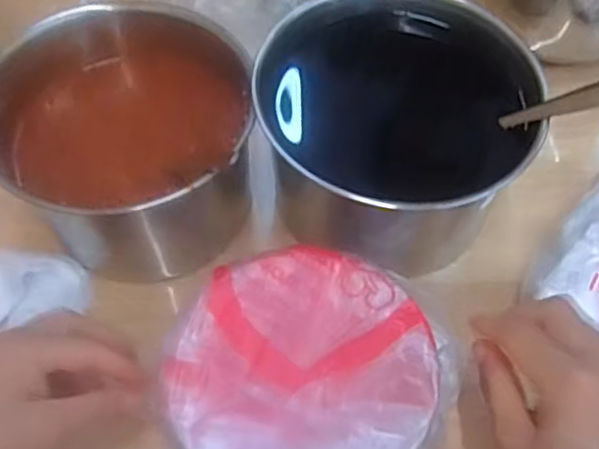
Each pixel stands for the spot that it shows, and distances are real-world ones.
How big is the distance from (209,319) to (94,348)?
7.0 centimetres

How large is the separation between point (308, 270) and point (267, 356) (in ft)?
0.176

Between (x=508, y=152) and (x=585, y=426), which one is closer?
(x=585, y=426)

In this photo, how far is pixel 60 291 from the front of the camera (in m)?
0.428

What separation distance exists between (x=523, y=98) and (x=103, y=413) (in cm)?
30.2

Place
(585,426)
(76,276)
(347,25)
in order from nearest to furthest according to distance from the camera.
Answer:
1. (585,426)
2. (347,25)
3. (76,276)

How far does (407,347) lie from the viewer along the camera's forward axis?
329mm

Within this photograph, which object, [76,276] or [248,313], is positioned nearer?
[248,313]

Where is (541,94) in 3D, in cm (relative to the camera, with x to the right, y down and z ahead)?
(14.7, -7.9, 38.7)

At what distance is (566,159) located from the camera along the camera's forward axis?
1.597 ft

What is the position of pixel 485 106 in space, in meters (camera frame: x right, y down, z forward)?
(0.114, -0.073, 0.393)

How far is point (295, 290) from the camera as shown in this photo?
1.148 feet

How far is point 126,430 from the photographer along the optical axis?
35.4cm

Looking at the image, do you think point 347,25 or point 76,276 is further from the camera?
point 76,276

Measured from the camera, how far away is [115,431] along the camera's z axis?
35.1 cm

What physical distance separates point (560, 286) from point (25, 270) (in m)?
0.333

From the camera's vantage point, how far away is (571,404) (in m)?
0.276

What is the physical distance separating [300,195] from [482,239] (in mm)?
138

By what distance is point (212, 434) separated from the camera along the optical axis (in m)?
0.309

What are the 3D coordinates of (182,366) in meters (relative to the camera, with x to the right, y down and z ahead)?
(-0.058, 0.071, 0.322)

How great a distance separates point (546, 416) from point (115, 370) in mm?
226

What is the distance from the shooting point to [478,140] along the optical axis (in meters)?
0.395

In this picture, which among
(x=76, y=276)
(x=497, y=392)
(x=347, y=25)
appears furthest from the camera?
(x=76, y=276)
